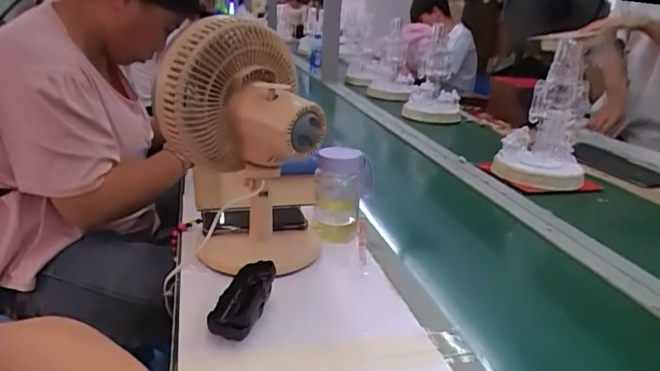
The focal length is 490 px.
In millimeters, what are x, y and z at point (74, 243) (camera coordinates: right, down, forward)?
(-451, 102, 854)

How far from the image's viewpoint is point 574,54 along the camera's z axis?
3.574 feet

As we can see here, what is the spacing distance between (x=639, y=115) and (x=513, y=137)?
2.199 feet

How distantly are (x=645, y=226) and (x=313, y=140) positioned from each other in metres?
1.113

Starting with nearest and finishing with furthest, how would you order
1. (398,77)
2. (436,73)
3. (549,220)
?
(549,220), (436,73), (398,77)

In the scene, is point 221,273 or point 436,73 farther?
point 436,73

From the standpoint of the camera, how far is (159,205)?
42.88 inches

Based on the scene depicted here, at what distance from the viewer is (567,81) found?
113.0 cm

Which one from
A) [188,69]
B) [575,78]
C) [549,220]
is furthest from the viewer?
[575,78]

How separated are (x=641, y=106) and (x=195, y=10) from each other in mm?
1454

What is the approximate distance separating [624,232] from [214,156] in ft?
3.843

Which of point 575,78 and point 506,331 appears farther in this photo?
point 506,331

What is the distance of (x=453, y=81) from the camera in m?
2.606

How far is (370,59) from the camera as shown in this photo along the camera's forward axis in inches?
105.78

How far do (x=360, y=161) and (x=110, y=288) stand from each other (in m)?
0.472

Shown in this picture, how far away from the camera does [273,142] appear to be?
0.620 metres

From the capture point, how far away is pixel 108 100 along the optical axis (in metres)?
0.923

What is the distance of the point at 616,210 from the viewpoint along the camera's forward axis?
1265 mm

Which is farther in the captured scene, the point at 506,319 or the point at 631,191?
the point at 506,319

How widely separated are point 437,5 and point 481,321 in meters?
1.947

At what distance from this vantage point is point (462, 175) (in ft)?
4.076

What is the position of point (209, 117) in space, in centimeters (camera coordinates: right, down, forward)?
(-16.3, -9.1, 65.3)

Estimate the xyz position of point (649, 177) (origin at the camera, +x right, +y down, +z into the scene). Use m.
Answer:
(0.871, -0.022, 1.321)
